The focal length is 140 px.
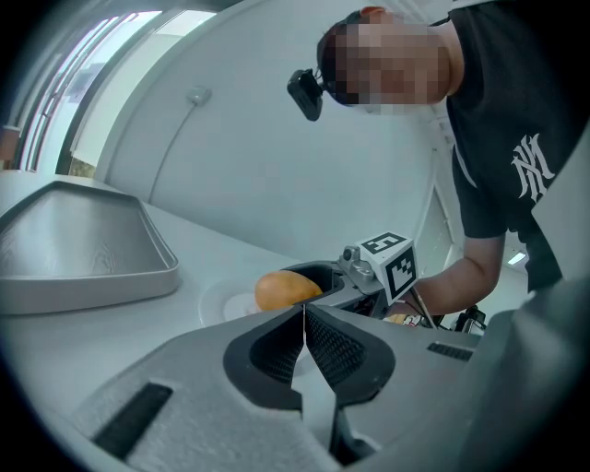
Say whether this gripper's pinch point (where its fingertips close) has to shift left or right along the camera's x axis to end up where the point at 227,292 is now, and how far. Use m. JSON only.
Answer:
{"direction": "left", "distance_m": 0.128}

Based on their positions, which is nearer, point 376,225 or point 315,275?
point 315,275

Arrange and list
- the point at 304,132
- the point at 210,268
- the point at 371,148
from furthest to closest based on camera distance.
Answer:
the point at 371,148
the point at 304,132
the point at 210,268

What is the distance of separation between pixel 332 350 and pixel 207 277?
0.259 metres

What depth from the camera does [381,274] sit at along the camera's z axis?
0.490 feet

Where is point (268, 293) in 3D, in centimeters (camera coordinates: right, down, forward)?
(-3.8, 7.9, 17.8)

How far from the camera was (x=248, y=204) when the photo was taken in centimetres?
58.5

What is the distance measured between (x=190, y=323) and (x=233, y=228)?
19.37 inches

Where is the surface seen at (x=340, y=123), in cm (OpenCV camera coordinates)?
(24.9, -63.9, 64.3)

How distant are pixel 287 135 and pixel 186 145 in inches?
17.49

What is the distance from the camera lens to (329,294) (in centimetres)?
14.7

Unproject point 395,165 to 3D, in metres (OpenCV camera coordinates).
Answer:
(0.766, -0.542, 0.872)

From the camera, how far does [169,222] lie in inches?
13.30

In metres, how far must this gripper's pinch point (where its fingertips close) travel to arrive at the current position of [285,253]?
0.603

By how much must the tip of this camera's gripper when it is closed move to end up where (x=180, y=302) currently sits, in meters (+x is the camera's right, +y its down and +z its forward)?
(-0.175, 0.044, 0.044)

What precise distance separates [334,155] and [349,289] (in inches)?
29.05

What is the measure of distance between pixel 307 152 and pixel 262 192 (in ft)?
0.981

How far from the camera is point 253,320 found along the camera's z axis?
7.7cm

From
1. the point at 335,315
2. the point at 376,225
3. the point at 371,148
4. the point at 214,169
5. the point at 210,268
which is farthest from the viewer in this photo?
the point at 376,225

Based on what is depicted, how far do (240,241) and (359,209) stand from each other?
716 millimetres

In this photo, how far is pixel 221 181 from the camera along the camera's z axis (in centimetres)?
52.0

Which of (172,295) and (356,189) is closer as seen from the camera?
(172,295)

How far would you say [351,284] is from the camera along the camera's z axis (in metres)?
0.158

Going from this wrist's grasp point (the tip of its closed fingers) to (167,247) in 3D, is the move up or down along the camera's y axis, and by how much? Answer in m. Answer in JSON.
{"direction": "up", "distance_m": 0.029}

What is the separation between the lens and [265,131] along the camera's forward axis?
528mm

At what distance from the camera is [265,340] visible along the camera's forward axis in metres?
0.061

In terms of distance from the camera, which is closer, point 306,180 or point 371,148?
point 306,180
